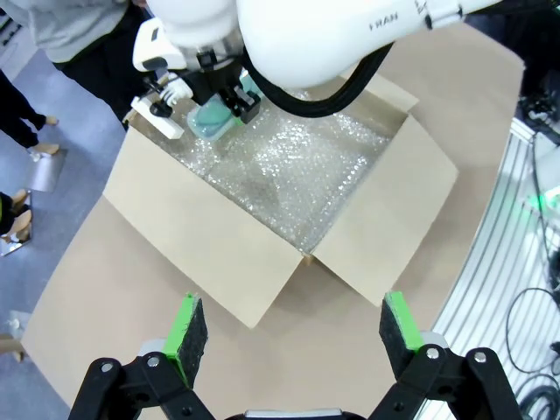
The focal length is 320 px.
Tell me the distance from the viewpoint to point (x=13, y=161). Use m. Answer in JSON. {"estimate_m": 1.702}
Given point (x=538, y=322) and point (x=112, y=138), return the one closer to the camera. Answer in JSON. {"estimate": "point (x=538, y=322)"}
What's the spatial distance between the case @ (x=212, y=119) and point (x=400, y=30) in m? Answer in JSON. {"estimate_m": 0.343}
Is point (x=129, y=153) nearer to the camera than point (x=260, y=23), or the other way round? Answer in JSON. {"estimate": "point (x=260, y=23)"}
